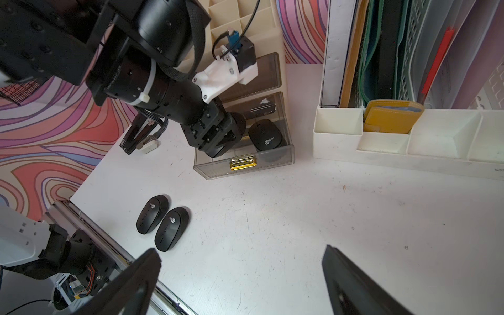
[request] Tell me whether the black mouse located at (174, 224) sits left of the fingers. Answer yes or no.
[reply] Yes
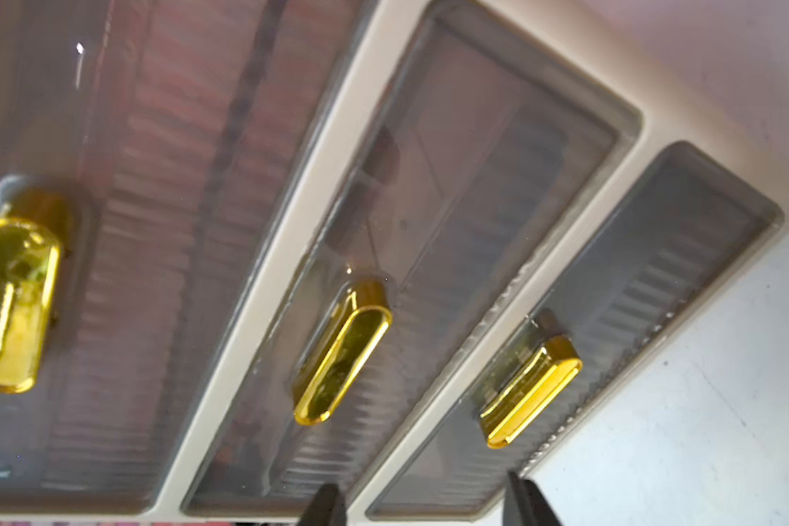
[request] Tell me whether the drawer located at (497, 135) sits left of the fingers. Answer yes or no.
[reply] No
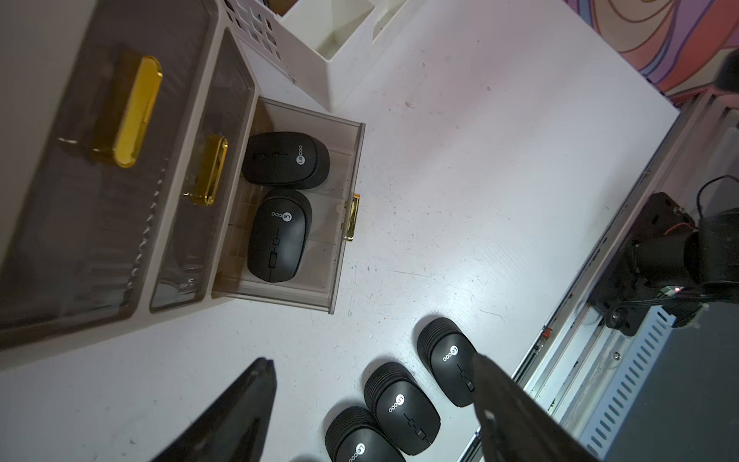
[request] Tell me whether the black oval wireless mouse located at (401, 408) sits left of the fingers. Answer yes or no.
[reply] No
